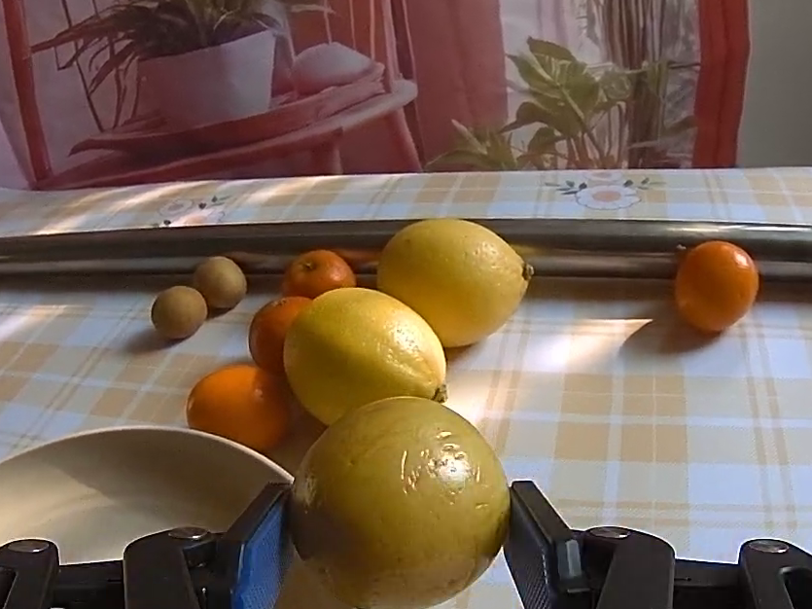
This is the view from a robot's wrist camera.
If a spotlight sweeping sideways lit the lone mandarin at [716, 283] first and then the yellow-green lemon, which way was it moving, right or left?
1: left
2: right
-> 1
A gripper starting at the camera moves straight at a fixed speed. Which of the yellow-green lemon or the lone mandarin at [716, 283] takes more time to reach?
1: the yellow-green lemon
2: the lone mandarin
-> 2
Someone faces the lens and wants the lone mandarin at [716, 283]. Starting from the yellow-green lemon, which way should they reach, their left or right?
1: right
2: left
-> 2
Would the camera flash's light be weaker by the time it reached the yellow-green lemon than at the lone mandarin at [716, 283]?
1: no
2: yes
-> 1
